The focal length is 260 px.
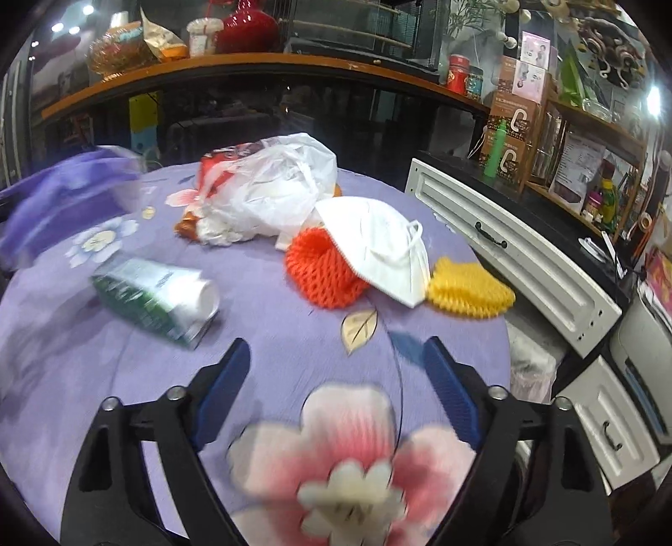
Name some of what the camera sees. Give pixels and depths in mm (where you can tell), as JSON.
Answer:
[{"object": "yellow foam net", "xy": [471, 290]}, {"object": "orange foam net", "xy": [321, 269]}, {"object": "white face mask", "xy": [378, 248], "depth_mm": 211}, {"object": "white plastic bag", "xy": [269, 189], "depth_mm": 265}]

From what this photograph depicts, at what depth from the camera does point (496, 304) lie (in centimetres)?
23.2

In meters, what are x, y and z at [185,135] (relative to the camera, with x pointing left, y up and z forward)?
(0.945, 0.849, 1.244)

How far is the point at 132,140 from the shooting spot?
83.7 centimetres

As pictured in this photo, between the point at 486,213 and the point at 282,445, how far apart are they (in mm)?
686

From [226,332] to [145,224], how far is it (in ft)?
0.85

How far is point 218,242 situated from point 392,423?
0.854 feet

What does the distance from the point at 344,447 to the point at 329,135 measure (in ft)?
5.68

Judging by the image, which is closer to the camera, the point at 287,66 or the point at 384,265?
the point at 384,265

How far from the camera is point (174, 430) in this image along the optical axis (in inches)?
1.96

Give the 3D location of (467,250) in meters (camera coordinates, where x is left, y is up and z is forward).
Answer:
(-0.193, 0.031, 0.345)

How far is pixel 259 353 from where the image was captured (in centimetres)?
18.5

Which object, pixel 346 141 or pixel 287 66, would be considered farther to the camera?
pixel 346 141

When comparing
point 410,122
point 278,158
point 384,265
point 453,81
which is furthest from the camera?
point 410,122

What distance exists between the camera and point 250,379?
0.547 ft

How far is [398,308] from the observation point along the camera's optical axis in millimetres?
240

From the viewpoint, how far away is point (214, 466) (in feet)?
0.36

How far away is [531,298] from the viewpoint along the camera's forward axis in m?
0.50
